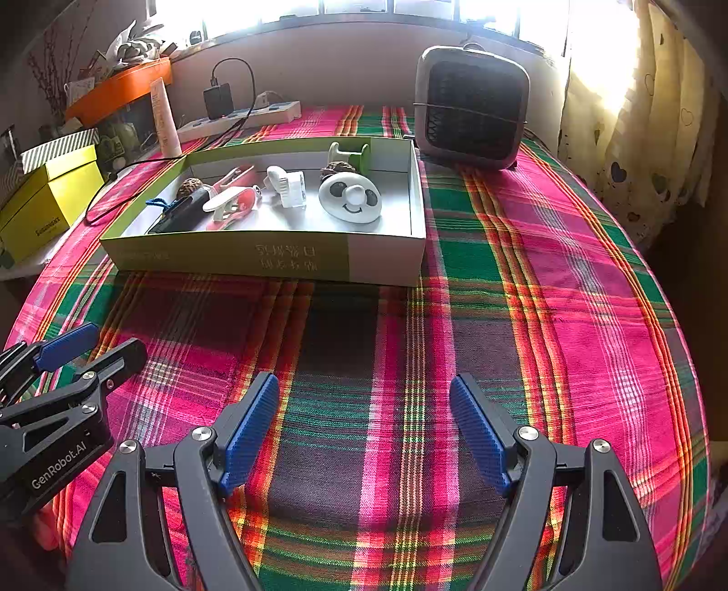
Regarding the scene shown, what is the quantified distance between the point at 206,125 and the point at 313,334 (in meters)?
0.487

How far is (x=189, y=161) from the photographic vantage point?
0.769 feet

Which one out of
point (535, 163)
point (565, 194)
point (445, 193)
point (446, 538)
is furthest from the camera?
point (535, 163)

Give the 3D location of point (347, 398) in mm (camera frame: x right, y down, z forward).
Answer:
(-7, 41, 117)

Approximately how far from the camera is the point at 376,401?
0.117m

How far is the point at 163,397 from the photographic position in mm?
112

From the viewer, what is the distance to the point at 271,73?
0.416m

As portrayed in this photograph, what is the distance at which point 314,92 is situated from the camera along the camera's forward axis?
451mm

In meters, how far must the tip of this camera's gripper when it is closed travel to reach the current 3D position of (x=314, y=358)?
0.026

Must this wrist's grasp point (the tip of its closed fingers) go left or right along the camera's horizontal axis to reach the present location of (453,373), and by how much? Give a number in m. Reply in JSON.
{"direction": "right", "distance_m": 0.042}

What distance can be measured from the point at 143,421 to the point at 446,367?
158 millimetres

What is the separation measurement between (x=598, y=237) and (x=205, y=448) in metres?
0.331

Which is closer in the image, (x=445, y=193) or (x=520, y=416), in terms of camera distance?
(x=520, y=416)

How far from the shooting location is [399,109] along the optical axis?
431 mm

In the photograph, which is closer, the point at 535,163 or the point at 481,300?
the point at 481,300

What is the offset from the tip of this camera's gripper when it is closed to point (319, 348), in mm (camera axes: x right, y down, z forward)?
(-22, -15, 3)

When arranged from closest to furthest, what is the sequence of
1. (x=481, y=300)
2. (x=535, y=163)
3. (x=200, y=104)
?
1. (x=481, y=300)
2. (x=535, y=163)
3. (x=200, y=104)

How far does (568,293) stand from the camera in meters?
0.153

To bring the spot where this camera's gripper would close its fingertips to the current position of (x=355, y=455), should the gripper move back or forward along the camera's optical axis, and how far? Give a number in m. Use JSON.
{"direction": "back", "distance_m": 0.027}

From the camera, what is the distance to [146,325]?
139mm

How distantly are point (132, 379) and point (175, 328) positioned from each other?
0.142 feet

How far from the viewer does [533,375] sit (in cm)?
12.0

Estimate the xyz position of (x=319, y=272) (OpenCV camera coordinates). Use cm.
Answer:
(-2.3, -1.8, 15.2)

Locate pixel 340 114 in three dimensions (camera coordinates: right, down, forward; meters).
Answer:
(-0.038, -0.327, 0.400)

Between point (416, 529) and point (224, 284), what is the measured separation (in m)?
0.165

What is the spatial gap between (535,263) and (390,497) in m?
0.172
